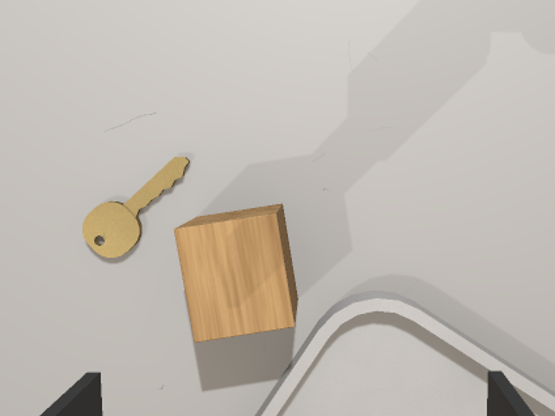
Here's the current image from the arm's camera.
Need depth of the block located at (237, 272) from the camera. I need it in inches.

7.1 in

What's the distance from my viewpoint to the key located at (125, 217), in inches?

8.4 in

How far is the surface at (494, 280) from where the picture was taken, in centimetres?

20.8 cm

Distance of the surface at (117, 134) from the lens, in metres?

0.213 m

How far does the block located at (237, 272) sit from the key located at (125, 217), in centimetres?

5.9 cm

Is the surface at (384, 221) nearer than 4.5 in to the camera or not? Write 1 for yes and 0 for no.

0

